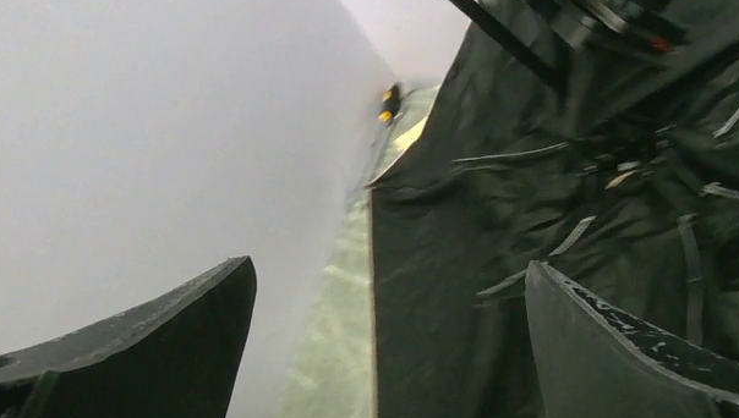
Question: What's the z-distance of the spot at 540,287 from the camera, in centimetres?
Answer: 12.8 centimetres or so.

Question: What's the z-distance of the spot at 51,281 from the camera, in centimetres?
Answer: 49.6 centimetres or so.

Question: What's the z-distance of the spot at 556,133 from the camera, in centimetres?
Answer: 54.8 centimetres or so.

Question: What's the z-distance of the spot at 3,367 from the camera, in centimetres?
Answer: 7.8 centimetres or so.

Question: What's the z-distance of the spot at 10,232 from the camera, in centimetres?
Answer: 47.4 centimetres or so.

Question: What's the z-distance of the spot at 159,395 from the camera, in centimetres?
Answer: 9.5 centimetres or so.

